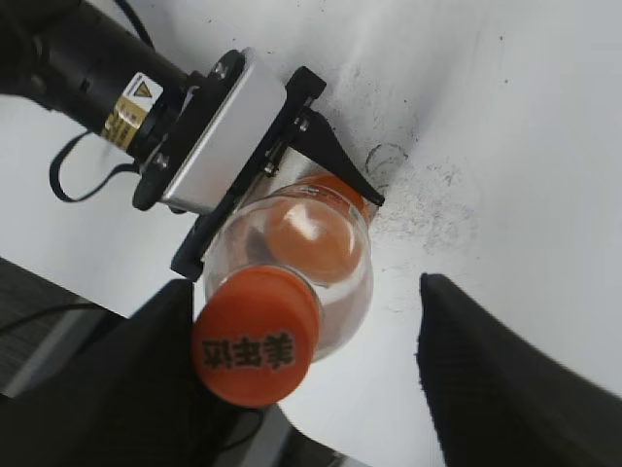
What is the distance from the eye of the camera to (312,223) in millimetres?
154

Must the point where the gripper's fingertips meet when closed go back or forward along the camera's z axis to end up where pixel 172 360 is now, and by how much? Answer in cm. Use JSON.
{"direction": "back", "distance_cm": 2.0}

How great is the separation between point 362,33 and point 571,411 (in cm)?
29.5

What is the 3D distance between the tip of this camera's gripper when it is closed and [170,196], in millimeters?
98

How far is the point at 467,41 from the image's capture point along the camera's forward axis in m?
0.31

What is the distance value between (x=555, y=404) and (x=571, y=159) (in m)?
0.29

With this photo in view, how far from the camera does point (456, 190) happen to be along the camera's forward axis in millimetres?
330

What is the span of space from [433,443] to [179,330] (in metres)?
0.32

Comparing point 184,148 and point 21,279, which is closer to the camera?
point 184,148

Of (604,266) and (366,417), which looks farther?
(366,417)

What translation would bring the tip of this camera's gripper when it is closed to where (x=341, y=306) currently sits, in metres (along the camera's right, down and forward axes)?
(0.010, 0.004, 0.032)

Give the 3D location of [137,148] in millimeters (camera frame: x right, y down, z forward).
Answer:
(-92, -35, 251)

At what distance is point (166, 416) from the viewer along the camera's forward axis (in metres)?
0.10

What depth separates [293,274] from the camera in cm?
11.9

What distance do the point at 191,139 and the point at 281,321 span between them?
112mm

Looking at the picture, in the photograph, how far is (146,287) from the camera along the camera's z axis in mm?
368

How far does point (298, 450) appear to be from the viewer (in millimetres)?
1041

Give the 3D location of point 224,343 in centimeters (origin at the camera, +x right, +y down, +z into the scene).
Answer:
(-2.0, 2.9, 10.6)

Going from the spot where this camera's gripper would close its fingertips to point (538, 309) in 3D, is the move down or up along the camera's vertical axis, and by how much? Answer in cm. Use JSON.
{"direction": "down", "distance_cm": 4.1}

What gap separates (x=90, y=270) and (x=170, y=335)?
308 millimetres

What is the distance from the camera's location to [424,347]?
116 millimetres

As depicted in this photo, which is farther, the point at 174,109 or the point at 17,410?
the point at 174,109

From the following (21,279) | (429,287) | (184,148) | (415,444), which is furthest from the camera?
(21,279)

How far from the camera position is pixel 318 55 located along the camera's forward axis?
32.7 cm

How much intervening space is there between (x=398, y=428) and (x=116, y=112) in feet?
0.96

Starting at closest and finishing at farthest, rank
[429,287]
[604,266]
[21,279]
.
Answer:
[429,287] → [604,266] → [21,279]

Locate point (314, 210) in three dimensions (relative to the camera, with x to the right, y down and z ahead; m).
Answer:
(0.000, -0.001, 0.158)
